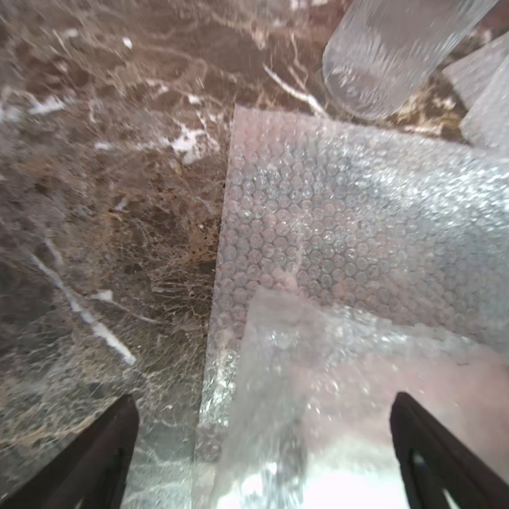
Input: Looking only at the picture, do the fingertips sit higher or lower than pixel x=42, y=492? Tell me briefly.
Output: The fingertips are higher in the picture.
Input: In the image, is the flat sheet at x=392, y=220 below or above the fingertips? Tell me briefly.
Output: The flat sheet at x=392, y=220 appears above the fingertips in the image.
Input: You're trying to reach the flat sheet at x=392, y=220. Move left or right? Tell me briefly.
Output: My answer: right.
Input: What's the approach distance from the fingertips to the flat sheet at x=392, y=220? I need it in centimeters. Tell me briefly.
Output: 16.2 cm ahead.
